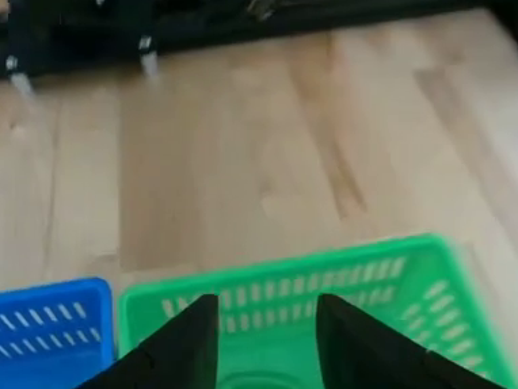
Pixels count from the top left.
How far is the fingertip position from the green tray at 397,277? Roughly is fine. 13cm
